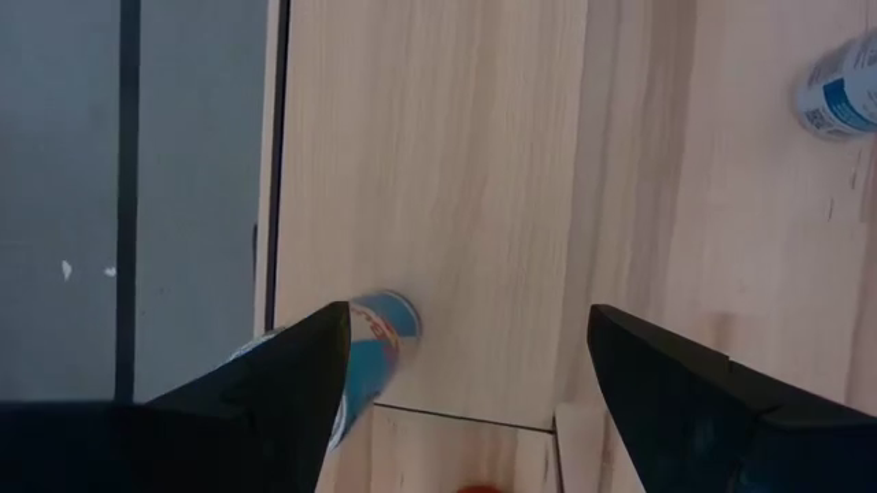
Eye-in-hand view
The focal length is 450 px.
Find the gripper displacement, left-right and up-down in the camera view, that aligns it with the can @ (836, 91).
209 mm to the right and 56 mm up
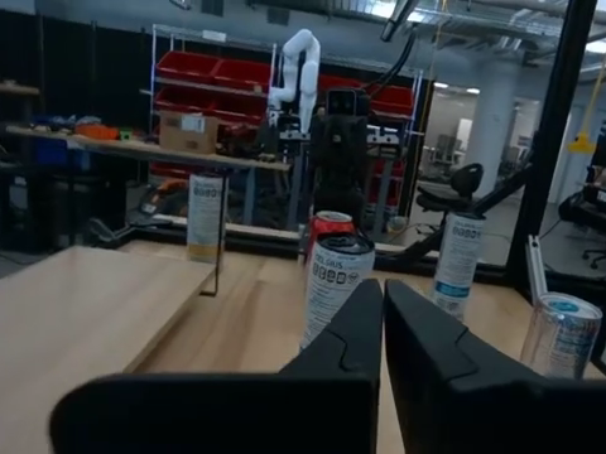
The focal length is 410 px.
Find the gripper displacement, left-right and up-down in the camera view, that aligns it with the can @ (566, 320).
170 mm to the right and 134 mm down
